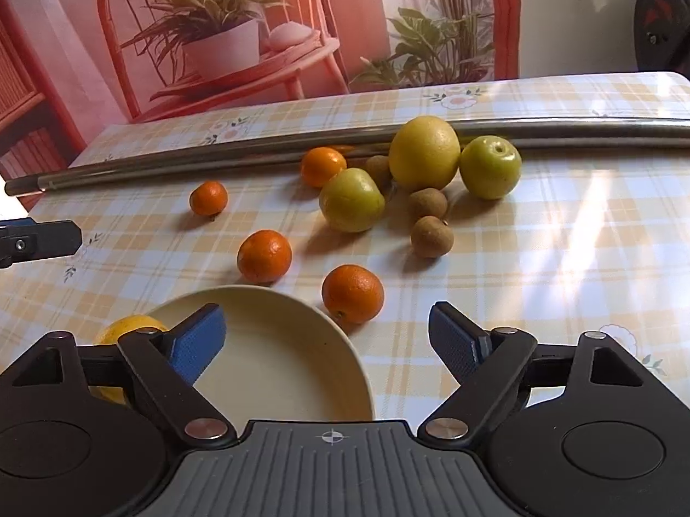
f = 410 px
Q1. Say the depth of the smooth green-yellow fruit @ 423,150. I need it in centimeters. Round it.
A1. ~29 centimetres

Q2. Before I do anything, I need to know how wide the orange @ 265,254 is. I need it in centimeters. Round it.
A2. ~4 centimetres

Q3. How wide does the hand have to open to take the smooth green-yellow fruit @ 423,150, in centimeters? Round it.
A3. ~5 centimetres

Q4. Estimate the camera's range to the orange @ 265,254. I need it in centimeters. Round it.
A4. ~28 centimetres

